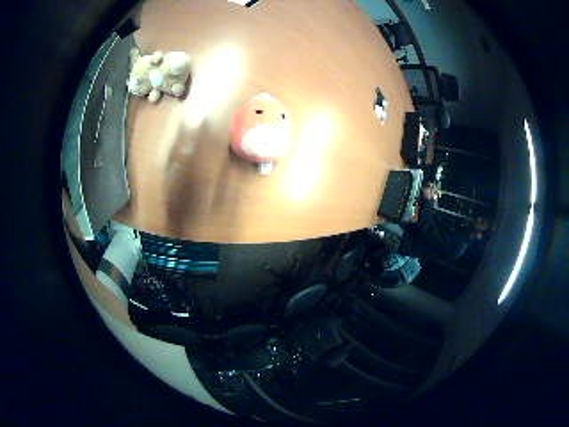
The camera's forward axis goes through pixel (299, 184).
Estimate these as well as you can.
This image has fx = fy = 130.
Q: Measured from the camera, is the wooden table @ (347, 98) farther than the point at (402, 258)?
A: no
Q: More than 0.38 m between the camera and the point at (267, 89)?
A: no
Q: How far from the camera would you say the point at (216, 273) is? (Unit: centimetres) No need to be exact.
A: approx. 32 cm
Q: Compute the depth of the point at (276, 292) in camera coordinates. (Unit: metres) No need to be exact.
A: approx. 1.54 m
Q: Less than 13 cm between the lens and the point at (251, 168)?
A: no
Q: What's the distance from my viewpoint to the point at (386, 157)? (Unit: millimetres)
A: approx. 744 mm
